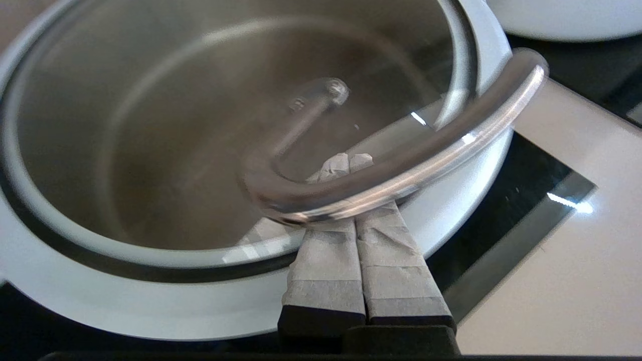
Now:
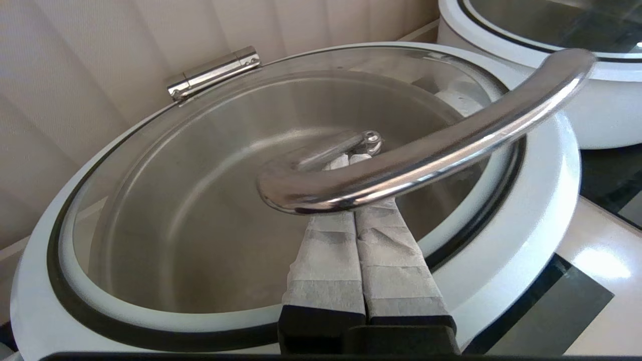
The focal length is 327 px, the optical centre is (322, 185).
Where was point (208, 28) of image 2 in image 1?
out of view
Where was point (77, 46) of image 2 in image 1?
out of view
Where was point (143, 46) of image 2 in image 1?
out of view
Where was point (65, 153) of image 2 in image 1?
out of view
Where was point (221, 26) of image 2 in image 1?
out of view
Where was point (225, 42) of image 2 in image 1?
out of view
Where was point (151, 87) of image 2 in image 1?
out of view
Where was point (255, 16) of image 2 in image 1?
out of view
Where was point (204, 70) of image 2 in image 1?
out of view
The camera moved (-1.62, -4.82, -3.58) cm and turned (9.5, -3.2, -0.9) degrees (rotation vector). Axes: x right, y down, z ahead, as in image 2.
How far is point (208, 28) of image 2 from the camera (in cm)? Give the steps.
Match in image 1: out of view, so can't triangulate
Depth by eye ≈ 39.4 cm
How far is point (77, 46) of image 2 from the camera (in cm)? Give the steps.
Match in image 1: out of view, so can't triangulate
Depth by eye ≈ 33.4 cm
